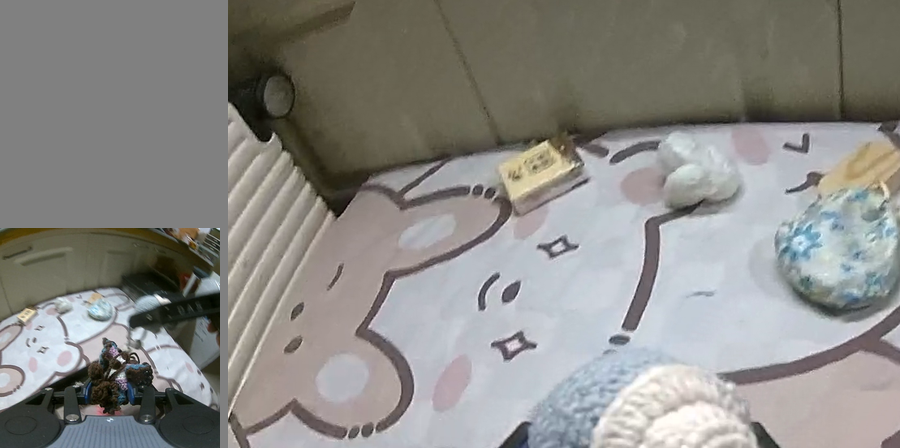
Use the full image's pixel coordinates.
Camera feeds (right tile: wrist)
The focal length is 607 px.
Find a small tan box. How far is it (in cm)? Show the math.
Pixel: (544, 173)
Endpoints: (504, 193), (576, 152)
Apparent span = √((576 − 504)² + (193 − 152)²) = 83 px
True span ≈ 7.6 cm
Depth = focal length × true span ÷ apparent span = 607 × 7.6 ÷ 83 = 55.6 cm
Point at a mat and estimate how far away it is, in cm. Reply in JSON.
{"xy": [712, 308], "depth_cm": 41.9}
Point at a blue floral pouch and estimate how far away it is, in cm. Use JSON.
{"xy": [844, 252], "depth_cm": 39.0}
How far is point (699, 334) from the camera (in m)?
0.407
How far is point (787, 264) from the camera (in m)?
0.406
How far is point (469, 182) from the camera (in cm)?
58.8
